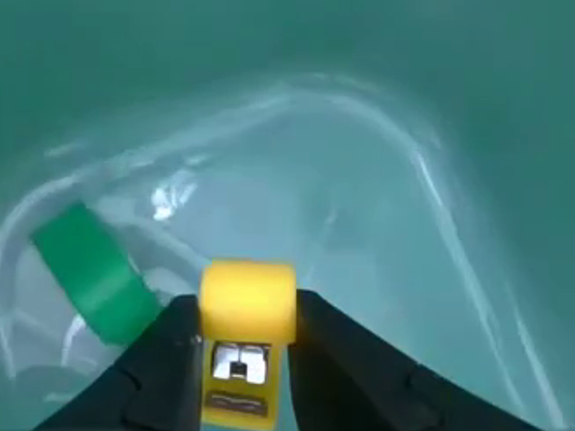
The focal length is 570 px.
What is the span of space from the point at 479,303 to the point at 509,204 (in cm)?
3.1

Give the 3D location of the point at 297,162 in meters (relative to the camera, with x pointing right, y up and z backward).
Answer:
(0.002, 0.016, -0.179)

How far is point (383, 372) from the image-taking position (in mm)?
75

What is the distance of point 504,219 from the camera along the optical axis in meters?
0.18

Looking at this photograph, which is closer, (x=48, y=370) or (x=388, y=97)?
(x=48, y=370)

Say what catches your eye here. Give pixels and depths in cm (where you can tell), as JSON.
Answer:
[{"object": "small yellow block", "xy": [244, 321], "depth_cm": 9.6}, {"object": "teal bin", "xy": [465, 93]}]

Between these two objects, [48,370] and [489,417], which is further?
[48,370]

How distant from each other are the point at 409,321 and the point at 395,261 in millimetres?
18

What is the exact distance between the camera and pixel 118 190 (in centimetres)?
16.6

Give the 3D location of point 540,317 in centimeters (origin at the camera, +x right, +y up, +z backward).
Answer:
(7.2, -3.0, -17.8)

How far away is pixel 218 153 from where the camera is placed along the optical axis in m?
0.17

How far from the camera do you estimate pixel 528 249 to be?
0.592ft

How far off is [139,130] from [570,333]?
138 mm

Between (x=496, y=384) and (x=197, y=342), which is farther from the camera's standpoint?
(x=496, y=384)

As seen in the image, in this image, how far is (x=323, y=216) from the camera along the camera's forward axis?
17.6cm

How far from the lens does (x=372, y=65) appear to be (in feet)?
0.60

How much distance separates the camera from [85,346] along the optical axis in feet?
0.50

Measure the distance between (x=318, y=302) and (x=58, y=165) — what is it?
3.99 inches
